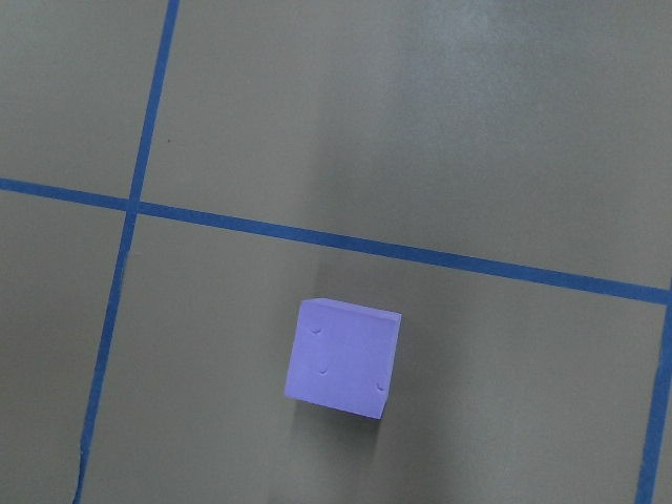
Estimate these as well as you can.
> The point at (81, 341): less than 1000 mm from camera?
Yes
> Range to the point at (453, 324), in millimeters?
~341 mm
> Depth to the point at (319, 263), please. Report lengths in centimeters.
~36.2 cm
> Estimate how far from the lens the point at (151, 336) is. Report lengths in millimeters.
~383 mm
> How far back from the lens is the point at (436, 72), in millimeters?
~354 mm
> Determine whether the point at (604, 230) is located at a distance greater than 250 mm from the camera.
Yes
